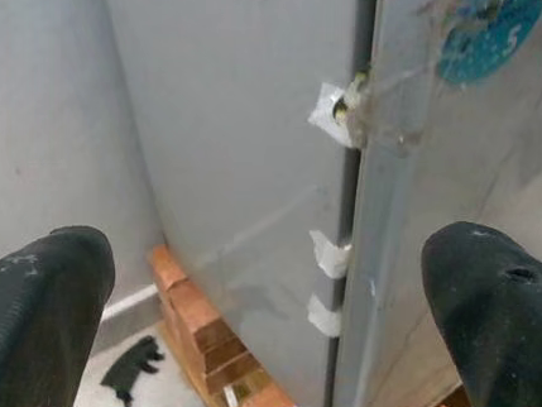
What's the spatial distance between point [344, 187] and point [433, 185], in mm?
55
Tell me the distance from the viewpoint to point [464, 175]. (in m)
0.331
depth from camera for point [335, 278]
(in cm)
40.0
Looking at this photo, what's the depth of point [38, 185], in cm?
68.4
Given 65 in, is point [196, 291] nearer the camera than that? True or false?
True.
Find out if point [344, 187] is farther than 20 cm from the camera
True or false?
True.
